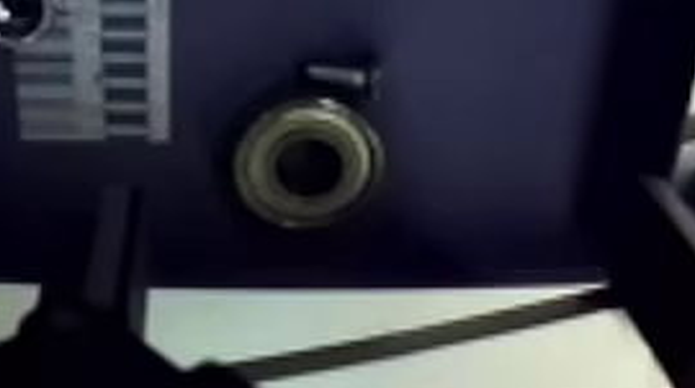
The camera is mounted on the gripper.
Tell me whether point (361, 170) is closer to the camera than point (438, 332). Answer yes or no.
Yes
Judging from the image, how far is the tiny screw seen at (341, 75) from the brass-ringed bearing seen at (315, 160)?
roughly 2.3 centimeters
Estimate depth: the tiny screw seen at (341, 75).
Roughly 22.1 centimeters from the viewpoint.
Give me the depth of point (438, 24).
Point (438, 24) sits about 22.4 centimeters away.
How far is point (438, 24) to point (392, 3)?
Looks like 1.2 centimeters.
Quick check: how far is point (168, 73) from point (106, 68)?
Approximately 1.4 centimeters.
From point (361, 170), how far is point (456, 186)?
Somewhere around 3.1 centimeters.
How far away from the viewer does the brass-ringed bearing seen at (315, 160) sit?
23.4 centimeters, roughly.
